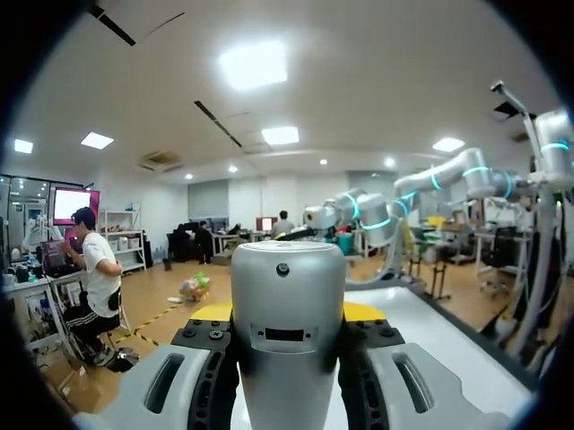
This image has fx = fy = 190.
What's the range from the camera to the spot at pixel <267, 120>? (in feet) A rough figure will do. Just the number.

9

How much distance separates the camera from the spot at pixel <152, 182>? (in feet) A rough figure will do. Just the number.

14

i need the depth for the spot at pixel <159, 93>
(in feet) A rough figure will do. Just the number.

5

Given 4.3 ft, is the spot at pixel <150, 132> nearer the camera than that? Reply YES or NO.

NO.

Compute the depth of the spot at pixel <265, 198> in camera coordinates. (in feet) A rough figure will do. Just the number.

17

